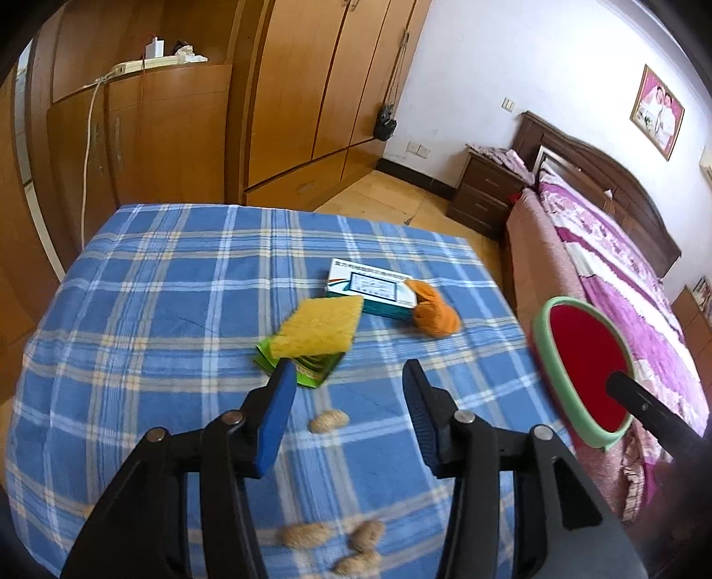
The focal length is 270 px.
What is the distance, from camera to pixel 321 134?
101.1 centimetres

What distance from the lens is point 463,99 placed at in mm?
1497

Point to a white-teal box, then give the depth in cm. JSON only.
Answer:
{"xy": [372, 290], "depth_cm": 26.0}

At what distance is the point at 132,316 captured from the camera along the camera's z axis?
190 mm

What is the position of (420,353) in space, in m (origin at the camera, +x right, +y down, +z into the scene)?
(0.063, 0.055, 0.245)

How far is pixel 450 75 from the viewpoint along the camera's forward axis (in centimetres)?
141.7

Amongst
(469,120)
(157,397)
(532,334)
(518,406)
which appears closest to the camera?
(157,397)

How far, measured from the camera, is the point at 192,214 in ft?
1.002

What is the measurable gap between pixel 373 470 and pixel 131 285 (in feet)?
0.903

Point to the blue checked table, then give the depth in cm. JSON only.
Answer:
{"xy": [156, 290], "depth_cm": 21.6}

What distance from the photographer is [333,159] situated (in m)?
1.243

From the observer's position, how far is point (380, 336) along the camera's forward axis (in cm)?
24.9

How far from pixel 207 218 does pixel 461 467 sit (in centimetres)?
36.0

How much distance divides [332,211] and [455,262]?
3.946ft

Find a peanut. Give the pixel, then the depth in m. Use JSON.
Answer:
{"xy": [328, 420], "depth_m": 0.178}

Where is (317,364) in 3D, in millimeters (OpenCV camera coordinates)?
(-26, 52, 199)

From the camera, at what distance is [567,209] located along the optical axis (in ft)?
4.069

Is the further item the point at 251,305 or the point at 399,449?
the point at 251,305

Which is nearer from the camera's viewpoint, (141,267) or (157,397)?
(157,397)

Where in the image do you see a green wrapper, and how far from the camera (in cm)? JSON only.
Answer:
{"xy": [312, 372], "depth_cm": 20.0}

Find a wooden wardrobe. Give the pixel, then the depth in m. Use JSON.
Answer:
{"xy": [289, 89], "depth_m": 0.663}

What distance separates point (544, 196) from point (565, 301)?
147.4 cm

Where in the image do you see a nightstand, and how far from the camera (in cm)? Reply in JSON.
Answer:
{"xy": [485, 192], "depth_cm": 157.3}
